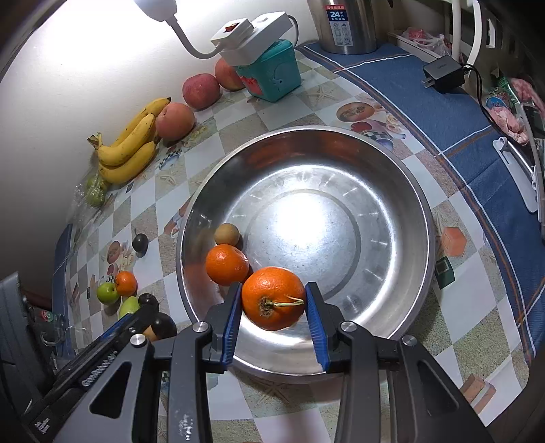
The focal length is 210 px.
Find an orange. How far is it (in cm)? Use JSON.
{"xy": [273, 292], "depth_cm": 10.4}
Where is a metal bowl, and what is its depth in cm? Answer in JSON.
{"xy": [318, 202], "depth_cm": 20.1}
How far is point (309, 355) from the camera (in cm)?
14.7
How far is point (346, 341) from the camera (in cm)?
7.1
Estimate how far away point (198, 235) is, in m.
0.213
